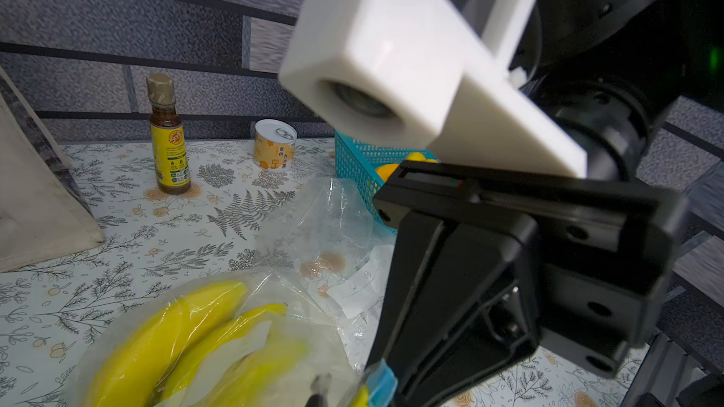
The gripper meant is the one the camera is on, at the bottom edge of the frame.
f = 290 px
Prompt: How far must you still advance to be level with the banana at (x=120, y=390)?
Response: 6.6 centimeters.

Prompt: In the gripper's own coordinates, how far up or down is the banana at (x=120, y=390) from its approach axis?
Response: 7.8 centimeters down.

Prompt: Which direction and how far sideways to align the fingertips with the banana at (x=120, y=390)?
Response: 15.1 centimeters to the left.

